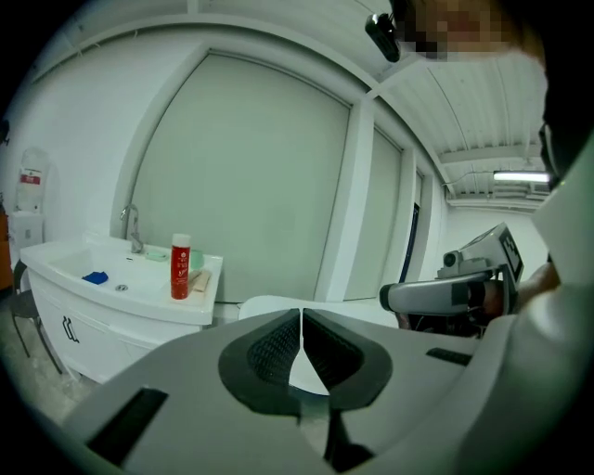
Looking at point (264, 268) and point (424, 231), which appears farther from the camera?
point (424, 231)

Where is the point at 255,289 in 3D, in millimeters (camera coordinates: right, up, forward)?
(-328, -396, 1015)

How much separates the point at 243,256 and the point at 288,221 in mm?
420

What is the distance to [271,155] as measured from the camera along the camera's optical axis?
94.2 centimetres

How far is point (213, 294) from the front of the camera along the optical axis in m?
0.430

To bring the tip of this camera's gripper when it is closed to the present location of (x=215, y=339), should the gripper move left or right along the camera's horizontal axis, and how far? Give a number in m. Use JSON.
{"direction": "left", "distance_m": 0.053}

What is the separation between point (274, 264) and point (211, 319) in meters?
0.728

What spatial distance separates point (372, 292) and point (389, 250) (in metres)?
0.599

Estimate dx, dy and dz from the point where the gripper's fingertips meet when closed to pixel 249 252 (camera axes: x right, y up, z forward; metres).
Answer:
(-0.360, -0.049, 0.856)

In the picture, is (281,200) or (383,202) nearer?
(281,200)

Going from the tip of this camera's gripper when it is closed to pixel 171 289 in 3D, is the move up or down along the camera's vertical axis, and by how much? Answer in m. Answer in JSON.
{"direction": "down", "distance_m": 0.117}

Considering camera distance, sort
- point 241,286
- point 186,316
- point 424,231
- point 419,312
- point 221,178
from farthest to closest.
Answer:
1. point 424,231
2. point 241,286
3. point 221,178
4. point 186,316
5. point 419,312

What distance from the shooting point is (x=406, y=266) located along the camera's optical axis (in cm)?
204.8

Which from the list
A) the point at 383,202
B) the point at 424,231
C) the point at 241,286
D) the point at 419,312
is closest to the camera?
the point at 419,312

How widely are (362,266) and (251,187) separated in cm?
134.7

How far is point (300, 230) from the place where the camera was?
3.657ft

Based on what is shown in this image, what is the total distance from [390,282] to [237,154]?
2109mm

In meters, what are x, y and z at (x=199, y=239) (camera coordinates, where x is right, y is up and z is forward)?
(-0.660, -0.008, 0.818)

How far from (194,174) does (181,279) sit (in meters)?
0.746

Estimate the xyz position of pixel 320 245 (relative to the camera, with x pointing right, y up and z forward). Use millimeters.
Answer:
(195, -60, 1216)

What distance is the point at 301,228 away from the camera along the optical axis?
1115 millimetres

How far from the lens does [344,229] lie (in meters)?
1.107

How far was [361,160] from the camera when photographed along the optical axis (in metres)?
1.098

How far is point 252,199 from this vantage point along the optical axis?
93.3 centimetres

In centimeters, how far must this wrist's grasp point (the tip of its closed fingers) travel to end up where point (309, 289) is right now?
119.4

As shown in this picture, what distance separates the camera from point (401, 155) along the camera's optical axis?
1.586 m

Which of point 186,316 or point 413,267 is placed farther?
point 413,267
